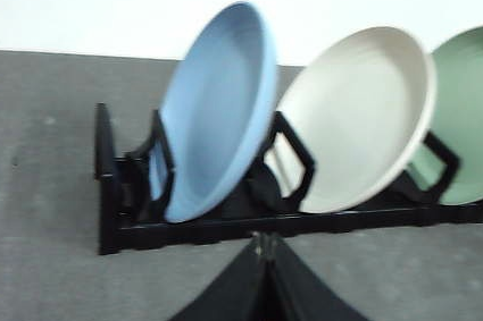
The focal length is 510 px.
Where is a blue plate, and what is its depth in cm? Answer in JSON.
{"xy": [221, 107], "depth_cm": 47.5}
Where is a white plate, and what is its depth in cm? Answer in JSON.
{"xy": [366, 133], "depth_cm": 50.4}
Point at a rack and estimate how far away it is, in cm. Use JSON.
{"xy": [123, 216], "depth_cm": 44.0}
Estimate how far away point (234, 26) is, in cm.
46.7
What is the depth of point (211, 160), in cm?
45.5
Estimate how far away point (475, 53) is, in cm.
57.8
